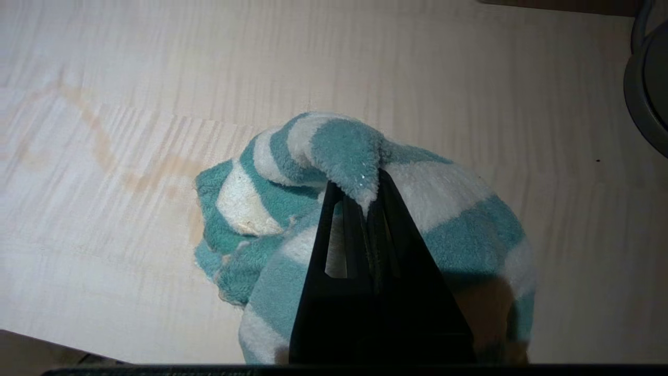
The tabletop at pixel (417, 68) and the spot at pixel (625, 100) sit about 16cm from each other.
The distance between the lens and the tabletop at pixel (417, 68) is 29cm.
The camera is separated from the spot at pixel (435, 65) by 29cm.
